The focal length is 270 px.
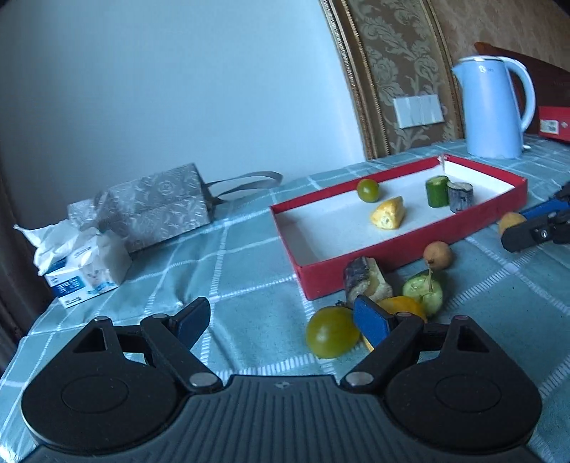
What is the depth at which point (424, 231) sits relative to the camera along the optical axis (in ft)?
0.688

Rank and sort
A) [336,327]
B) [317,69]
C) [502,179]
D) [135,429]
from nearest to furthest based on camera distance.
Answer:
[135,429] → [336,327] → [502,179] → [317,69]

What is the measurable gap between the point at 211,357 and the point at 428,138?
808mm

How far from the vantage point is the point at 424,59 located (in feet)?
1.944

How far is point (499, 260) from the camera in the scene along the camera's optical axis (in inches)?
7.18

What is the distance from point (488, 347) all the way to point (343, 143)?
2.459 feet

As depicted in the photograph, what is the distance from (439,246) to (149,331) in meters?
0.214

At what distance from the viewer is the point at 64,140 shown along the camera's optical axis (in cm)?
60.4

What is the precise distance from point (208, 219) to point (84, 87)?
0.663 m

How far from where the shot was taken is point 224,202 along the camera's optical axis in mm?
583

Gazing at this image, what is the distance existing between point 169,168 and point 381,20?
762 mm

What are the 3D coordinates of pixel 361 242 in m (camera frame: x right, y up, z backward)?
(0.085, -0.005, -0.280)

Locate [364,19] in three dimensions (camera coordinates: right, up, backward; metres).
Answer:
(0.230, 0.610, -0.533)

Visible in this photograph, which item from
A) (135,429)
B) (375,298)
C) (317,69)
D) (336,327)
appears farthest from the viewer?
(317,69)

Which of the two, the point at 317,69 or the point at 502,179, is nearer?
the point at 502,179

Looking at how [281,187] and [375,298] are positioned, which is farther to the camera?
[281,187]

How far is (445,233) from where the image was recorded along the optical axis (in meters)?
0.216

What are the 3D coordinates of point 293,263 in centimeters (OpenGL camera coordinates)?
(0.9, -2.1, -21.5)

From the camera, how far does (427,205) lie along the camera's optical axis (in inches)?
12.27

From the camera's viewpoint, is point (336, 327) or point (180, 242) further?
point (180, 242)

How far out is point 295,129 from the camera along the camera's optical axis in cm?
70.7

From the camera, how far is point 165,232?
17.54 inches

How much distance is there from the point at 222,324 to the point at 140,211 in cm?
32.8
